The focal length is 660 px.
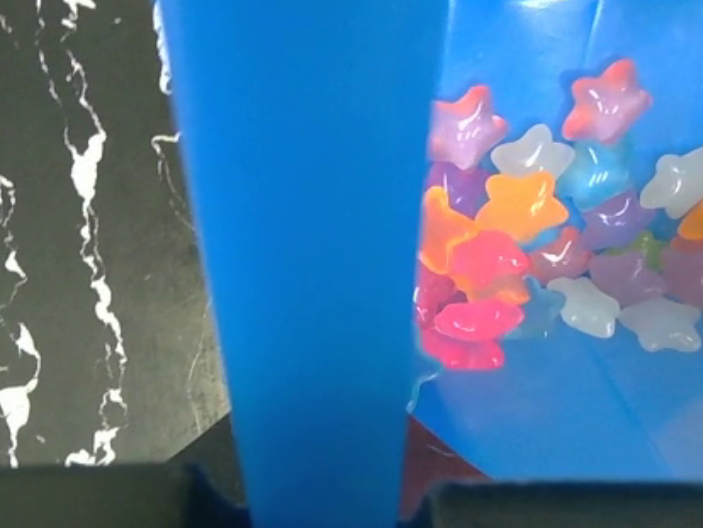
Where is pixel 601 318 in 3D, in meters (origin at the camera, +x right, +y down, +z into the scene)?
(0.066, 0.014, 0.176)

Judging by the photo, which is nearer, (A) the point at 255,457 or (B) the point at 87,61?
(A) the point at 255,457

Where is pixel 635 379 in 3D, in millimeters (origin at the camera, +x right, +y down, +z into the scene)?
(71, 29, 164)

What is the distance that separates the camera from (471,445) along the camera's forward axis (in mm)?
149

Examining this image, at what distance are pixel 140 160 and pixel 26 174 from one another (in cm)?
5.0

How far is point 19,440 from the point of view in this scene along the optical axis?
0.287m

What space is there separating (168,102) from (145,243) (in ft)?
0.197

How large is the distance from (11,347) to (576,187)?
0.242m

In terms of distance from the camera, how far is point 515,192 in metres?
0.170

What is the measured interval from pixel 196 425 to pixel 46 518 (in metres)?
0.265

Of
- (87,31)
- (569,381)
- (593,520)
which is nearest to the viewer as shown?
(593,520)

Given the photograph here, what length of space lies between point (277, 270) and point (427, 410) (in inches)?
4.88

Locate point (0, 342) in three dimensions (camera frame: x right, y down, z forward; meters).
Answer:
(-0.153, 0.034, 0.284)

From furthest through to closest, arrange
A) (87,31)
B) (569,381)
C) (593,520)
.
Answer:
(87,31)
(569,381)
(593,520)

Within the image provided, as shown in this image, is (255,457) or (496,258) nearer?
(255,457)

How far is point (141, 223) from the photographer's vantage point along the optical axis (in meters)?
0.280

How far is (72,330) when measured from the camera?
28.3cm

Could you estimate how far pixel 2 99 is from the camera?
279 millimetres

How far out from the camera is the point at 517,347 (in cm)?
17.0

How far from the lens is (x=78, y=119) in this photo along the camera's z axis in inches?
10.96

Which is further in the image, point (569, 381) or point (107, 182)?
point (107, 182)

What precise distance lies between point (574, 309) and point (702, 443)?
4.4 centimetres

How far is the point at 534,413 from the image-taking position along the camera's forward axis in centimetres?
15.6
